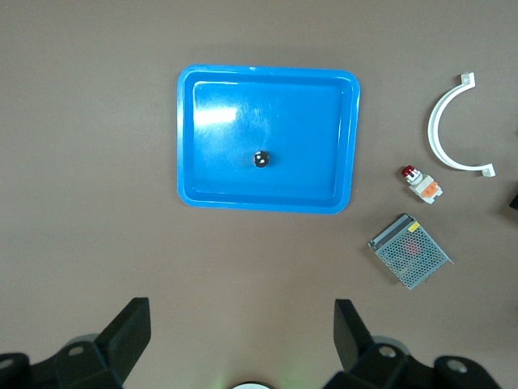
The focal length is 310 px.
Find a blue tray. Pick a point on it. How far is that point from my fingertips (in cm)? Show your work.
Where the fingertips would meet: at (241, 316), depth ≈ 16.4 cm
Blue tray: at (295, 115), depth ≈ 60.3 cm
Ahead = object depth − fingertip depth = 60.3 − 16.4 = 43.9 cm
Right of the fingertips ≈ 7.6 cm
Down from the fingertips ≈ -22.1 cm
Straight-line distance = √(ahead² + right² + down²) = √(43.9² + 7.6² + (-22.1)²) = 49.7 cm
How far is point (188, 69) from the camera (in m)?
0.567
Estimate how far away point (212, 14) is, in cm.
57.4
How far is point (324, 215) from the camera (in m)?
0.639
